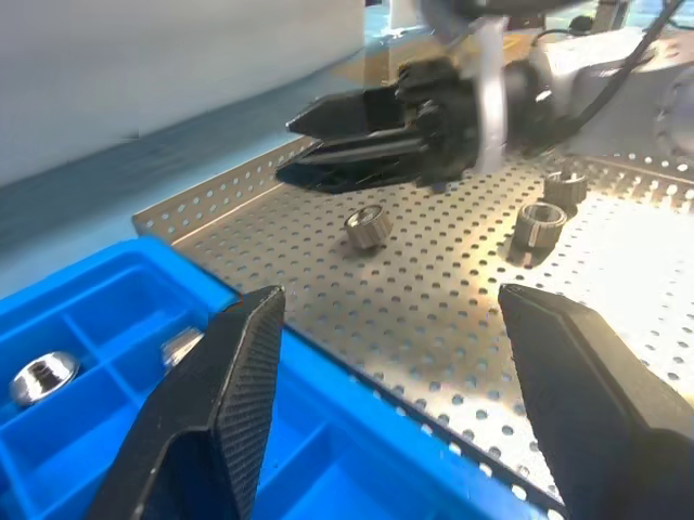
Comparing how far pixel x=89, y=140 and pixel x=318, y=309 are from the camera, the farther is pixel x=89, y=140.
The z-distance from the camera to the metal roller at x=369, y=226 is 0.34 metres.
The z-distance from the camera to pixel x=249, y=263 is 0.35 metres.
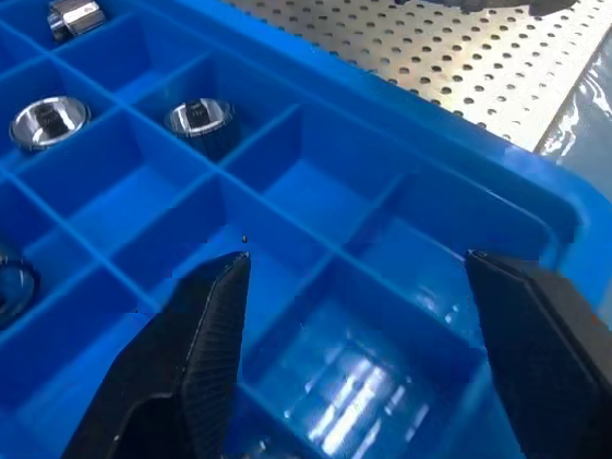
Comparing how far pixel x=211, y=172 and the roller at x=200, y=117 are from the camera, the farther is the roller at x=200, y=117.
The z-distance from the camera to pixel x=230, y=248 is 0.18 metres.
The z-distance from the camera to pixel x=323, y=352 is 0.16 metres.
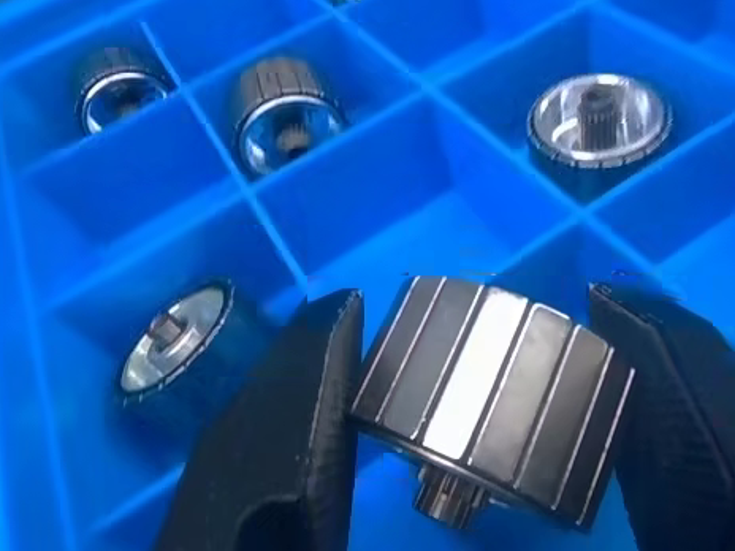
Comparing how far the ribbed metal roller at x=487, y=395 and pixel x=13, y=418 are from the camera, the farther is pixel x=13, y=418.
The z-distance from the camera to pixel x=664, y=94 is 0.15 metres.
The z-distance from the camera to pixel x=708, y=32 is 0.18 metres.
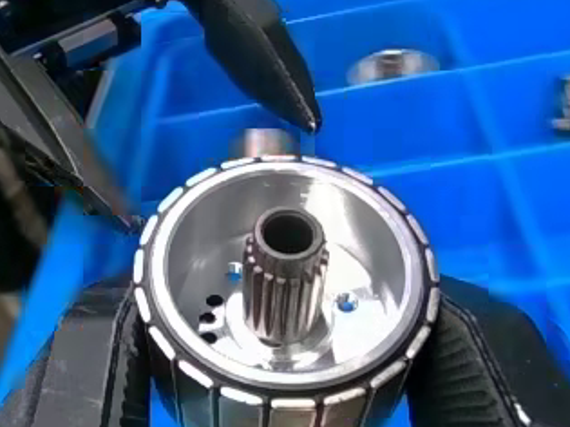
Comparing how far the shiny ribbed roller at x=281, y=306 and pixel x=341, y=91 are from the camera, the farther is pixel x=341, y=91.
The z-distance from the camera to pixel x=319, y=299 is 0.08 metres.
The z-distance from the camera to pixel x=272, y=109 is 0.20 metres.
